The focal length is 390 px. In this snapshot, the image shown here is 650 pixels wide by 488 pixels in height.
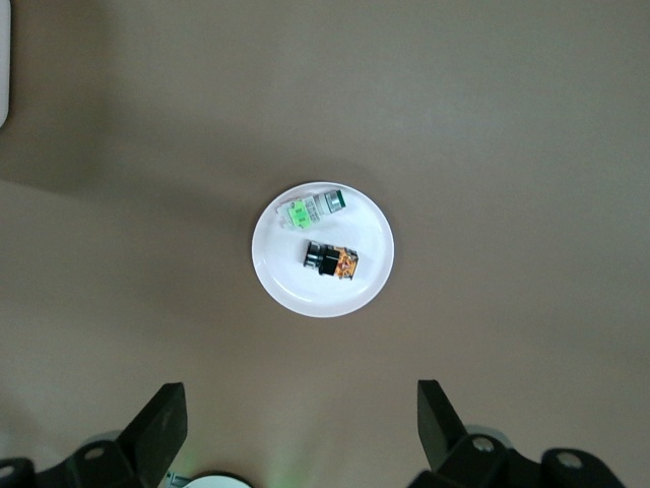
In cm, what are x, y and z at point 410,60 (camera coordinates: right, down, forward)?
(9.7, -21.5, 45.5)

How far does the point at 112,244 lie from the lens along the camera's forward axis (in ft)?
1.731

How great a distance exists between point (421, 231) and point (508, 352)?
9.04 inches

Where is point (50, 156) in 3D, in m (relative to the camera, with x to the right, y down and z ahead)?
(-0.350, -0.113, 0.492)

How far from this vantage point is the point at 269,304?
55.2cm

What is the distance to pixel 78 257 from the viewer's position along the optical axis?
53.4cm

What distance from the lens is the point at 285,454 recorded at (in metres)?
0.633

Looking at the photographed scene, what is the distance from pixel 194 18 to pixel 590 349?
0.685 meters

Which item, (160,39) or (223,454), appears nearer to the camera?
(160,39)

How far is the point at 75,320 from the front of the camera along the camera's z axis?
563mm

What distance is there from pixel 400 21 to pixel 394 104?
0.291 feet

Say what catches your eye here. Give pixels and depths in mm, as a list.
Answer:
- orange switch (332, 260): 499 mm

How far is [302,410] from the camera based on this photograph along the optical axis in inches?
23.84

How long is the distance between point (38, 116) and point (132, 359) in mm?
350

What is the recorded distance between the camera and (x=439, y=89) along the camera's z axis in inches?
18.29

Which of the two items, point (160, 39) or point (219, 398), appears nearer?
point (160, 39)

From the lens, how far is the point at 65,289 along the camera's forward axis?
1.799 feet

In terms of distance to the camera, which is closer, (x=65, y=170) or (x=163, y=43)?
(x=163, y=43)
